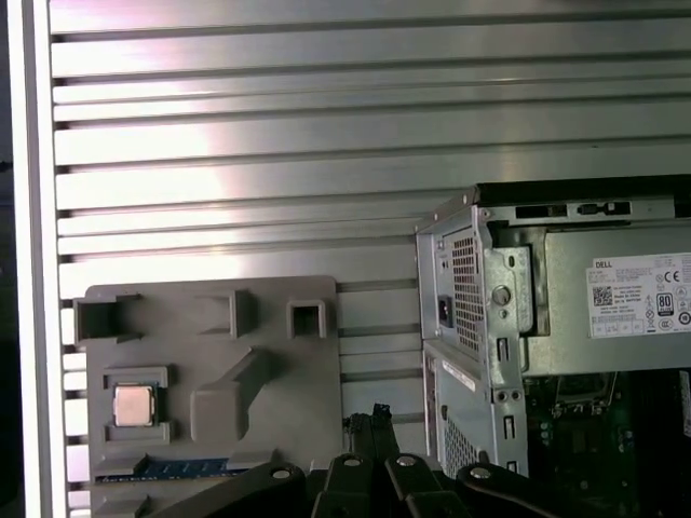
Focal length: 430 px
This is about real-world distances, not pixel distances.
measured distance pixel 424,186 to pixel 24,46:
0.386 m
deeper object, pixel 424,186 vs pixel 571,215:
Pixel 424,186
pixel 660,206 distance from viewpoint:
0.219 m
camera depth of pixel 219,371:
0.371 m
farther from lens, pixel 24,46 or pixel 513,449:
Pixel 24,46
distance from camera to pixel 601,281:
0.227 m
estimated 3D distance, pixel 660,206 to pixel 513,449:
0.146 m
